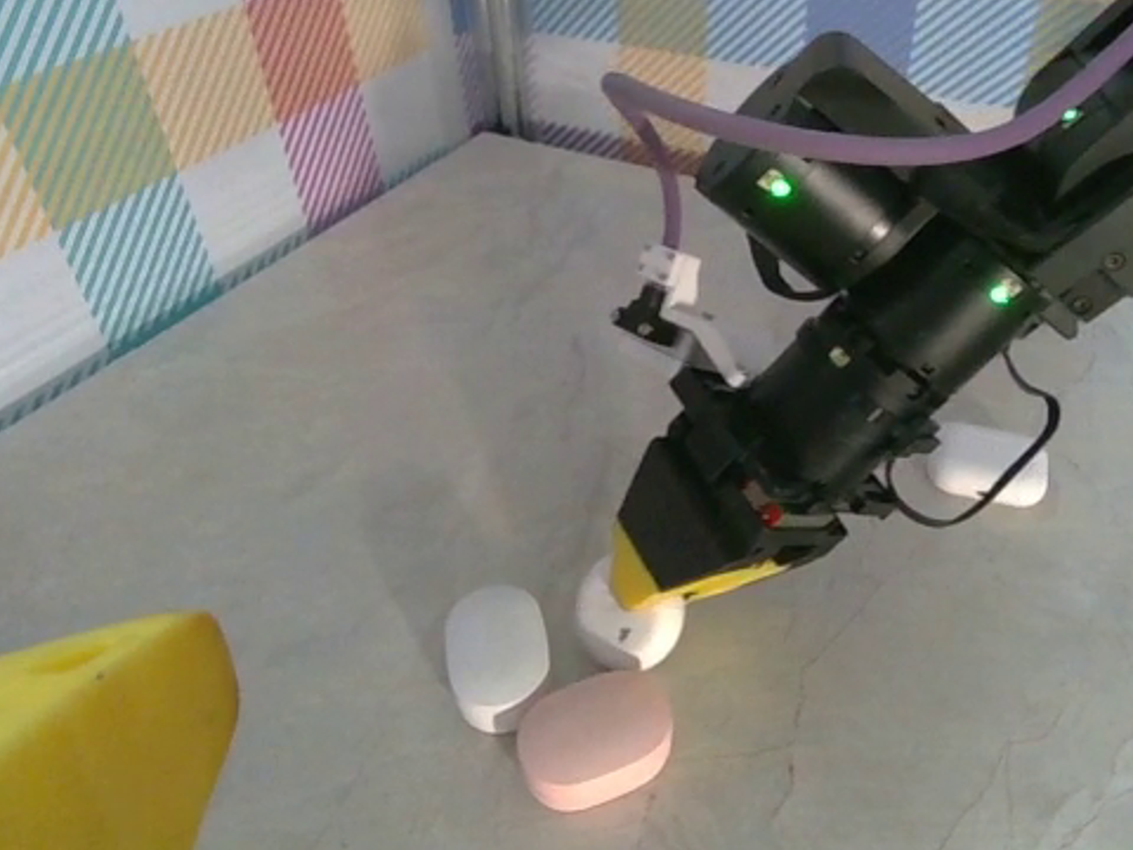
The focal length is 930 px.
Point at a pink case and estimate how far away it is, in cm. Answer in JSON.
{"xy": [596, 742], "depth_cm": 34.1}
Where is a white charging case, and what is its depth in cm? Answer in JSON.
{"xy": [496, 629], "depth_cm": 38.0}
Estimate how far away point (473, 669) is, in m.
0.364
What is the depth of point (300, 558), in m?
0.441
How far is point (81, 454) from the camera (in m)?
0.500
